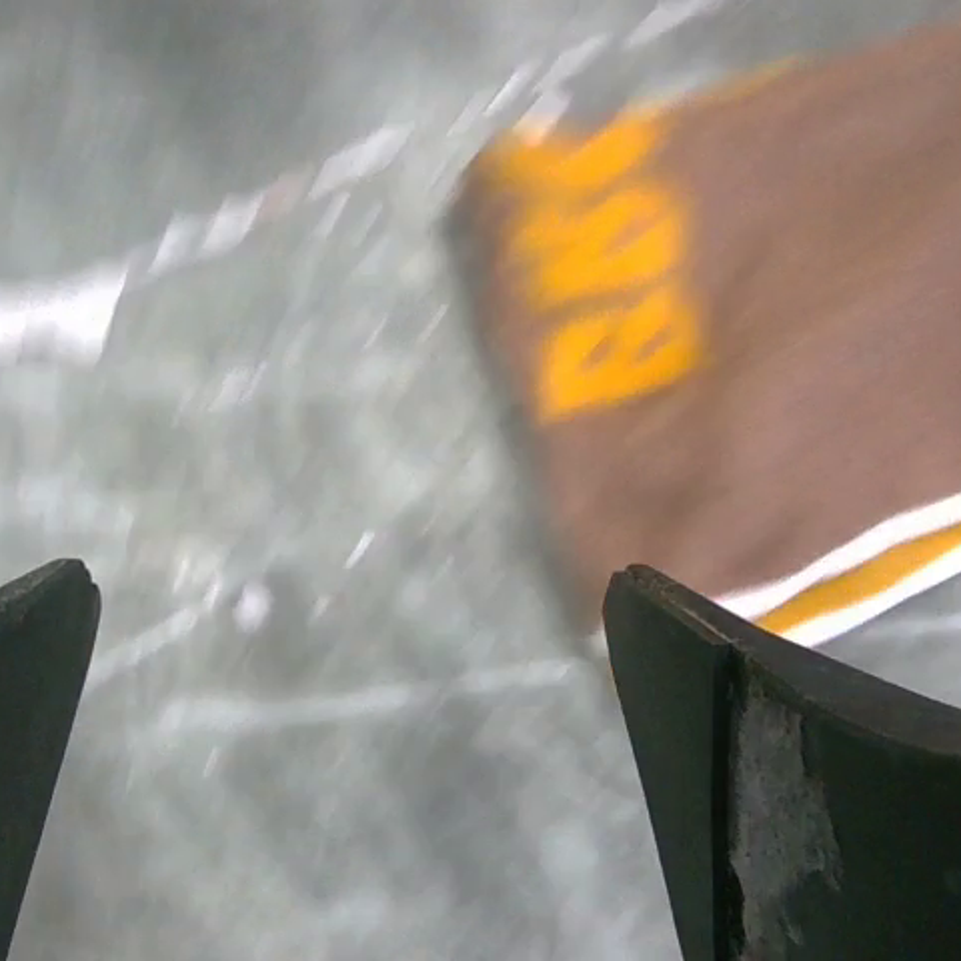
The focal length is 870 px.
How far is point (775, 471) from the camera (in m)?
0.226
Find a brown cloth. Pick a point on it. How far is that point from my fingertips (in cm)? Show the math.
Where the fingertips would meet: at (348, 585), depth ≈ 14.9 cm
Brown cloth: at (845, 279), depth ≈ 22.9 cm
Forward = object depth - fingertip depth = 22.9 - 14.9 = 8.0 cm
Right of the fingertips ≈ 12.9 cm
Down from the fingertips ≈ -7.1 cm
Straight-line distance = √(forward² + right² + down²) = √(8.0² + 12.9² + (-7.1)²) = 16.8 cm
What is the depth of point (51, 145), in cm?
20.2
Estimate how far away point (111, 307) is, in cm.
20.4
